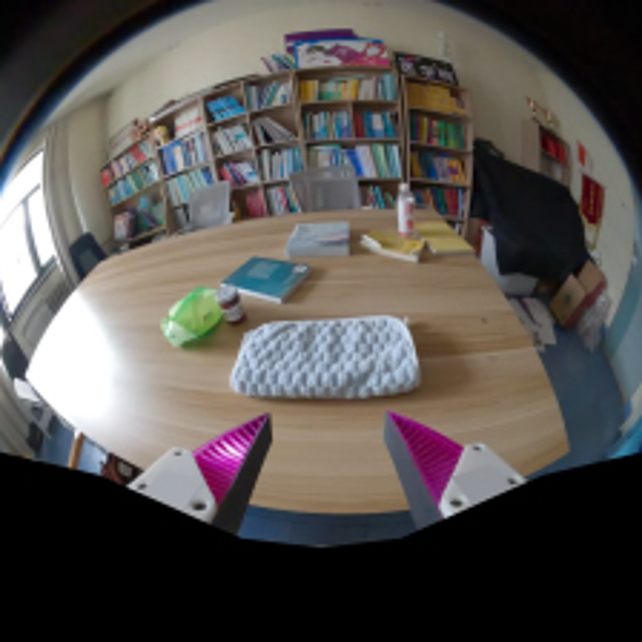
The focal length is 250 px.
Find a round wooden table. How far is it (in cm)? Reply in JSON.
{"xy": [173, 388], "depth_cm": 48.1}
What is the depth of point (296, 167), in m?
1.785
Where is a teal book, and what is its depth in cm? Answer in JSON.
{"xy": [267, 279], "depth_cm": 71.6}
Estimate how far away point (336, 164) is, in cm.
175.0
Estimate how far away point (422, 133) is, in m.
1.442
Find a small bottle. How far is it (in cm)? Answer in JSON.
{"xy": [405, 210], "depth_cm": 77.2}
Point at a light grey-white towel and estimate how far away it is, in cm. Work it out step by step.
Location: (325, 356)
Opposite edges: (239, 356), (417, 356)
Size in the image = 417 - 239 = 178 px
Physical size ≈ 34.2 cm
Distance from the camera = focal length * physical size / size in the image = 250 * 34.2 / 178 = 48.0 cm
